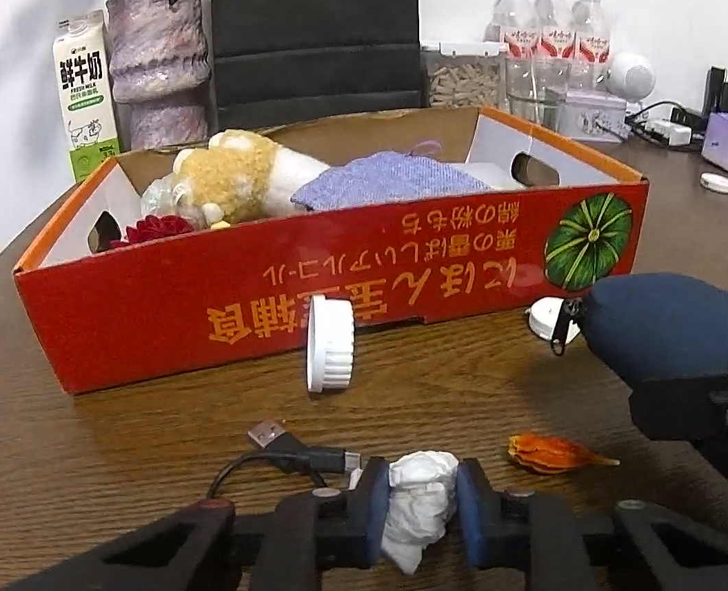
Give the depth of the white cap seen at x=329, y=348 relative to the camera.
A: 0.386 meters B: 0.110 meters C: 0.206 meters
C
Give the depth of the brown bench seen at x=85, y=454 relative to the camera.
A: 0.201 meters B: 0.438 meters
A
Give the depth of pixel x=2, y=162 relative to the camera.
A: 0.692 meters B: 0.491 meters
A
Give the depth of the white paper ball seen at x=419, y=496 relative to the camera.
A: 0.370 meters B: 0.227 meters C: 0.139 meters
C
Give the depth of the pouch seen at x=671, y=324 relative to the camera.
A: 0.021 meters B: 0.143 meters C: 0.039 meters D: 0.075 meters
B
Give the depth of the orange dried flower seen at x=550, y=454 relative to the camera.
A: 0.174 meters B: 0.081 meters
A
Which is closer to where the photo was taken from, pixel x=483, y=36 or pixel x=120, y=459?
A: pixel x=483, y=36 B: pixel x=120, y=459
B
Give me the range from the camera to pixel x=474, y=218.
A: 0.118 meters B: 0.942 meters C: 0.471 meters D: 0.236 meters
D
